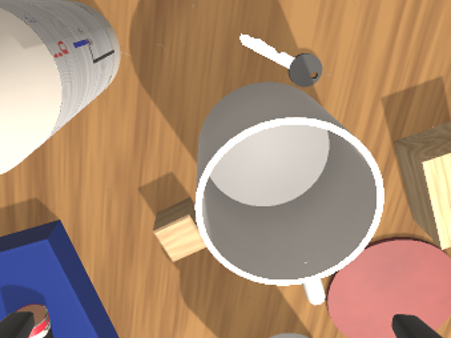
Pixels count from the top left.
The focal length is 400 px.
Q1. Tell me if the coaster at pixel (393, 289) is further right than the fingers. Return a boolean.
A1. true

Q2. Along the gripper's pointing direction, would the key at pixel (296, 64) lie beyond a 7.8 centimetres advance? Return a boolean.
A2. true

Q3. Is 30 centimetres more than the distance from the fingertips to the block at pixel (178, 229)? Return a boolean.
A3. true

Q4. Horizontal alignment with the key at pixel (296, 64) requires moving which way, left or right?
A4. From what I can see, right.

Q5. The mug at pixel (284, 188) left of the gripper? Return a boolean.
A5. false

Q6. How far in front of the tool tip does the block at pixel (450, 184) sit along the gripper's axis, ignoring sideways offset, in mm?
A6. Estimated 134 millimetres.

